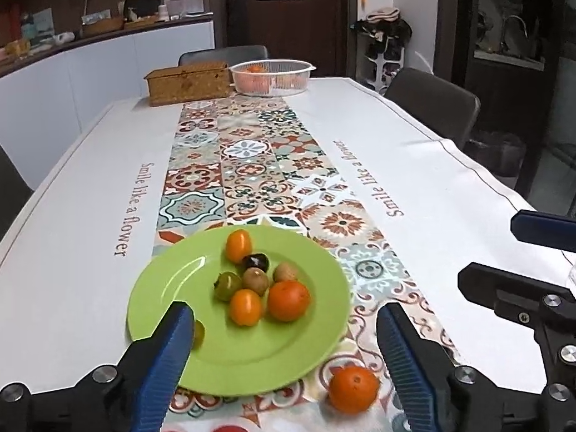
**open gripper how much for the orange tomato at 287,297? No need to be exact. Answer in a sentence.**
The span of the orange tomato at 287,297 from edge to edge is 38 millimeters.

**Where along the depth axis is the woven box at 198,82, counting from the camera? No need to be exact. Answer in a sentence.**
The estimated depth of the woven box at 198,82 from the camera is 953 millimeters.

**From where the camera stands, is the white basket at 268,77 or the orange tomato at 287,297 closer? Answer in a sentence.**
Depth-wise, of the white basket at 268,77 and the orange tomato at 287,297, the nearer is the orange tomato.

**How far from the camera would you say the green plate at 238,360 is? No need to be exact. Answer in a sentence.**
The distance between the camera and the green plate at 238,360 comes out to 279 millimeters.

